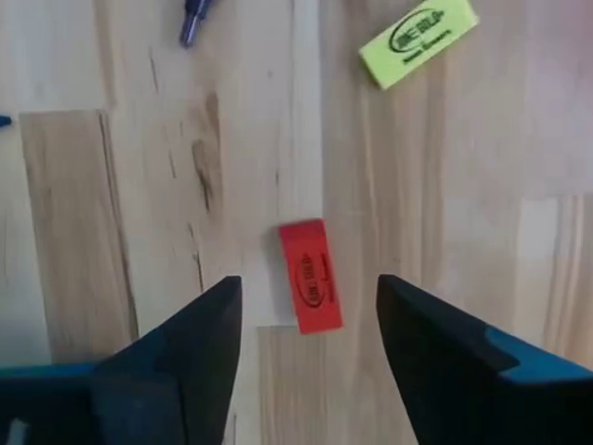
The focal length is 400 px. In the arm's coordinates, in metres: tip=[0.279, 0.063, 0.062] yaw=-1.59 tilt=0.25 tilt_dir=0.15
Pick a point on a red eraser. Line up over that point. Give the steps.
Red eraser: pixel (303, 236)
Spot straight below the gripper: (307, 248)
Error right in the image ≈ -0.002 m
Error up in the image ≈ 0.006 m
Image right, in the arm's axes = (cos(yaw), sin(yaw)) = (cos(-1.59), sin(-1.59)) = (-0.019, -1.000)
Image up, in the arm's axes = (-sin(yaw), cos(yaw)) = (1.000, -0.019)
Move = error right * image right + error up * image up = -0.002 * (-0.019, -1.000) + 0.006 * (1.000, -0.019) = (0.006, 0.002) m
New position = tip + move = (0.279, 0.063) + (0.006, 0.002) = (0.285, 0.065) m
Distance to move = sqrt(0.006^2 + 0.002^2) = 0.006 m
Lined up already (within 0.02 m)? 0.006 < 0.02, so yes
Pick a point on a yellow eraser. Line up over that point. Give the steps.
Yellow eraser: pixel (440, 20)
Spot straight below the gripper: (307, 248)
Error right in the image ≈ 0.053 m
Error up in the image ≈ 0.096 m
Image right, in the arm's axes = (cos(yaw), sin(yaw)) = (cos(-1.59), sin(-1.59)) = (-0.019, -1.000)
Image up, in the arm's axes = (-sin(yaw), cos(yaw)) = (1.000, -0.019)
Move = error right * image right + error up * image up = 0.053 * (-0.019, -1.000) + 0.096 * (1.000, -0.019) = (0.095, -0.055) m
New position = tip + move = (0.279, 0.063) + (0.095, -0.055) = (0.374, 0.008) m
Distance to move = sqrt(0.095^2 + (-0.055)^2) = 0.110 m
Lined up already (within 0.02 m)? 0.110 >= 0.02, so no
